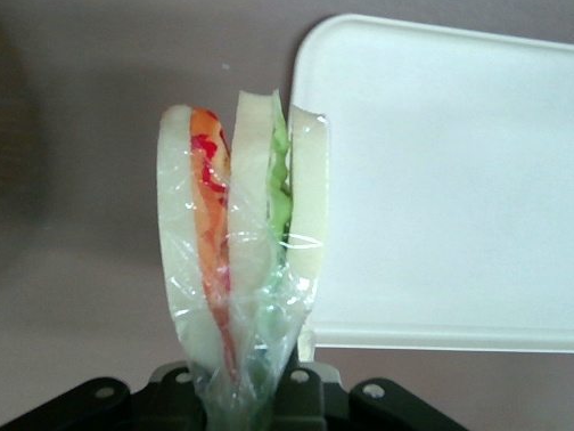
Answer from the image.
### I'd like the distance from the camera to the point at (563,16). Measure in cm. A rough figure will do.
29cm.

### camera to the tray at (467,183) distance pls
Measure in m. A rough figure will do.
0.34m.

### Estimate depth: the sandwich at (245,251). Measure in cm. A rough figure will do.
11cm.

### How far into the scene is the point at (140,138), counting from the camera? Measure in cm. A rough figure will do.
30cm.

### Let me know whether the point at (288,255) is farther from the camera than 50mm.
Yep.

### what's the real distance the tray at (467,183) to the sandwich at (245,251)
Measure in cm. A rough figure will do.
27cm.

